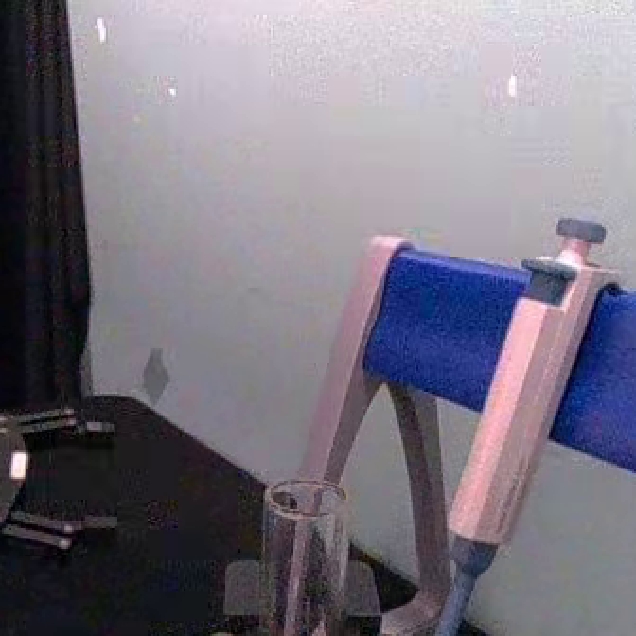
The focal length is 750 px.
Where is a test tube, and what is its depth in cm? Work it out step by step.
Location: (303, 538)
Edges: (262, 607), (343, 607)
Size in pixels = 343 - 262 = 81 px
True size ≈ 1.6 cm
Depth = focal length * true size / size in pixels = 750 * 1.6 / 81 = 14.8 cm
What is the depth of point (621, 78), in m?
0.393
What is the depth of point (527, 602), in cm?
48.4
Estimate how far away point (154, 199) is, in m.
0.854
